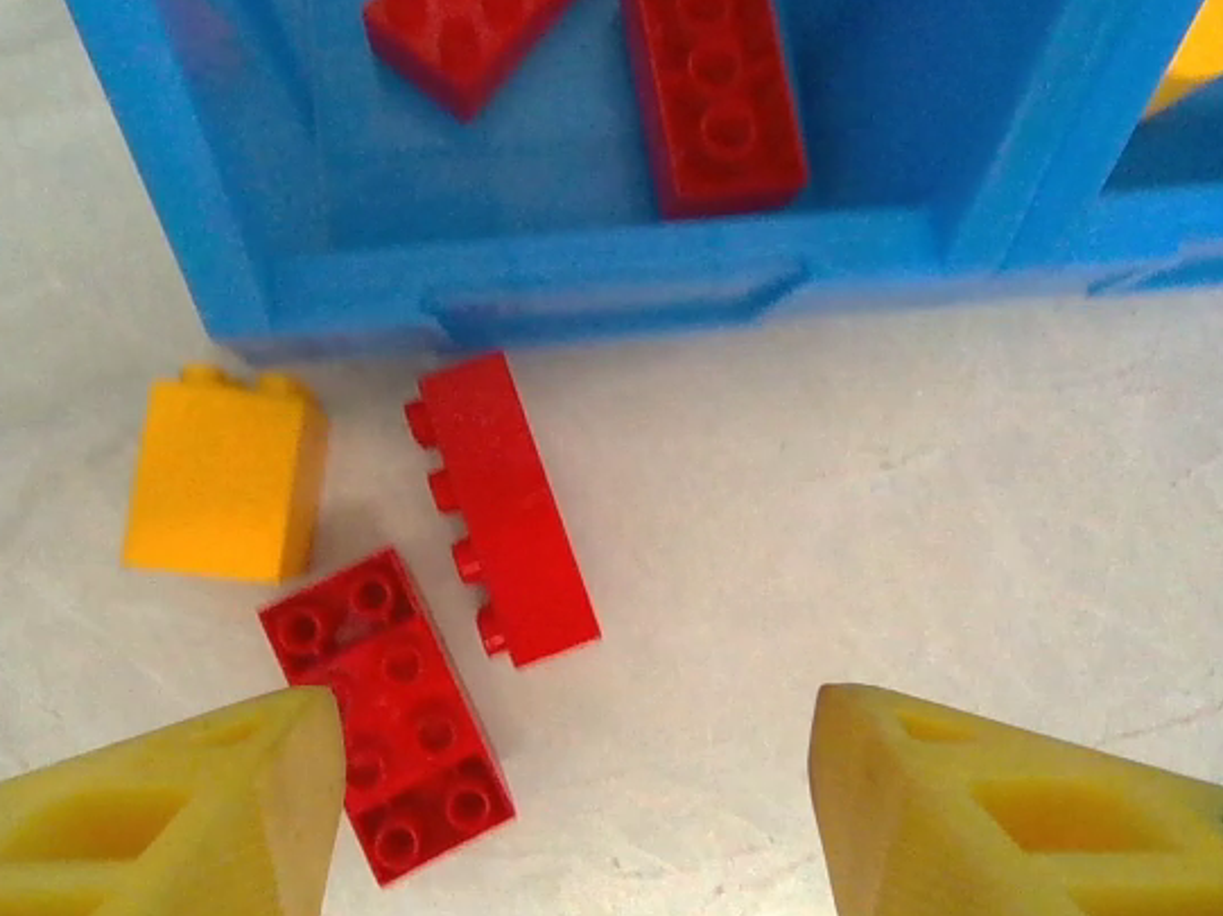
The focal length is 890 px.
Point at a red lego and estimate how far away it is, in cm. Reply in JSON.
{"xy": [457, 16], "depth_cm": 20.7}
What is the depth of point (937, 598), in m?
0.221
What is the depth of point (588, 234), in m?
0.168
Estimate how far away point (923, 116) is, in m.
0.177
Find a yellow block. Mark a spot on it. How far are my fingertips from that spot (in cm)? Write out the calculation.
Where the fingertips would meet: pixel (575, 735), depth ≈ 9.3 cm
Yellow block: pixel (231, 453), depth ≈ 18.0 cm
Ahead = object depth - fingertip depth = 18.0 - 9.3 = 8.7 cm
Right of the fingertips ≈ -6.9 cm
Down from the fingertips ≈ -2.4 cm
Straight-line distance = √(ahead² + right² + down²) = √(8.7² + (-6.9)² + (-2.4)²) = 11.4 cm
